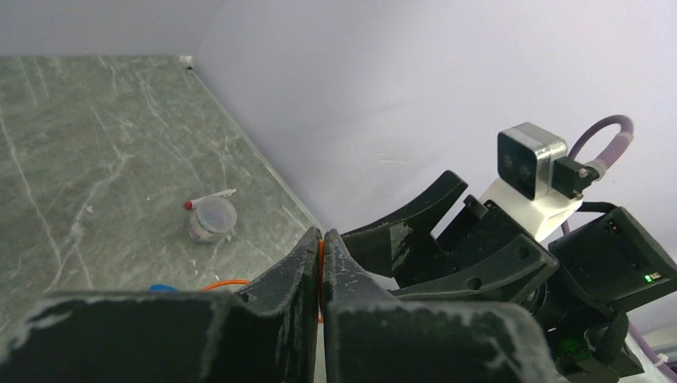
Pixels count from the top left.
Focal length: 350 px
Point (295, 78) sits 0.695 meters from the camera.
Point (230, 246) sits 0.557 meters from the camera.
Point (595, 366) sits 0.274 meters from the camera.
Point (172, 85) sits 0.668 meters from the camera.
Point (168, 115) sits 0.621 meters from the camera.
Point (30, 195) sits 0.404 meters from the camera.
